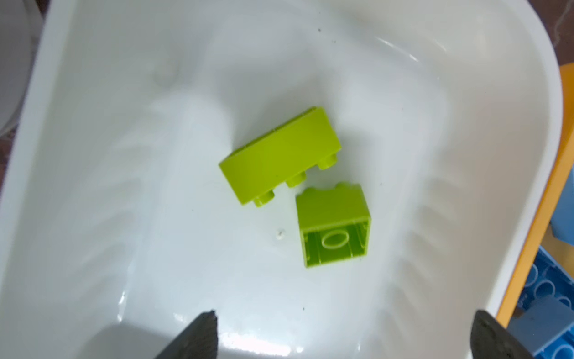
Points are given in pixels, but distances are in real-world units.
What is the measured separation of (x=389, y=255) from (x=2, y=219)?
15.5cm

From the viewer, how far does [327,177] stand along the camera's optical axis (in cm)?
16.2

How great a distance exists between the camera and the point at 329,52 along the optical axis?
148 millimetres

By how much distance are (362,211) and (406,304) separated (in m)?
0.06

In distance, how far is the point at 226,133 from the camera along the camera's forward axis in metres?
0.16

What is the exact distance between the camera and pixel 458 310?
123 millimetres

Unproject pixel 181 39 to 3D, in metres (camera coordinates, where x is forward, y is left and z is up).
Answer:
(0.141, 0.044, 0.058)

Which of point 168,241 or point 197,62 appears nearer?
point 197,62

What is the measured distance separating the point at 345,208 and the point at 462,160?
2.43 inches

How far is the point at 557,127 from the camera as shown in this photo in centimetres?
9.5

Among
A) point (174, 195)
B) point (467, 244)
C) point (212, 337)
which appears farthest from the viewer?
point (174, 195)

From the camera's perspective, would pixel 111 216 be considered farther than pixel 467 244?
Yes

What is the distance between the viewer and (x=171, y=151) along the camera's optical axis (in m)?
0.16

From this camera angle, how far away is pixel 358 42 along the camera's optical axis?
14.5 cm

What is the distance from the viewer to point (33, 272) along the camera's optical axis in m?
0.12

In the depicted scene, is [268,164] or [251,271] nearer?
[268,164]

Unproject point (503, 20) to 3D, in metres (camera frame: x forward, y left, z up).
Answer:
(0.092, -0.076, 0.052)

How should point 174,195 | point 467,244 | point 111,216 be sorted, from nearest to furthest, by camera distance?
point 467,244
point 111,216
point 174,195

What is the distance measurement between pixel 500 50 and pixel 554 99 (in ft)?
0.08

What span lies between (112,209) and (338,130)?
0.10 meters

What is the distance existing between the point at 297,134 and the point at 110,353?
0.14m

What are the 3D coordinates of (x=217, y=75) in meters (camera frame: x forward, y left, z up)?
(0.153, 0.032, 0.047)

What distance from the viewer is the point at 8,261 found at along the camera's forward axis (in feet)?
0.35
